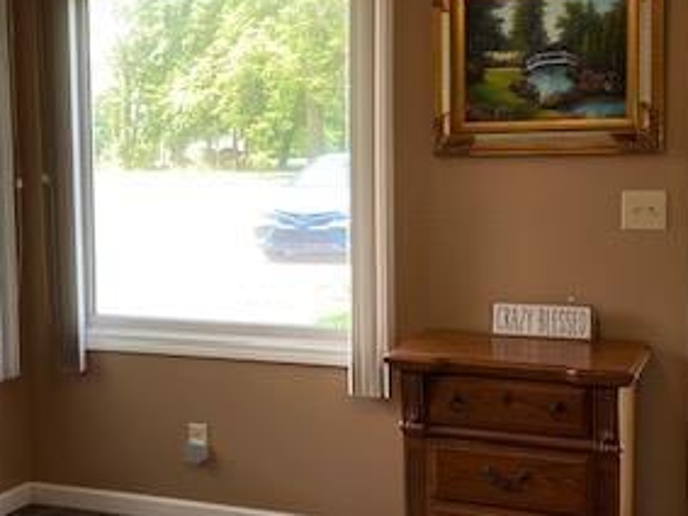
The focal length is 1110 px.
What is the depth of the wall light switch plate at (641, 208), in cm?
340.6
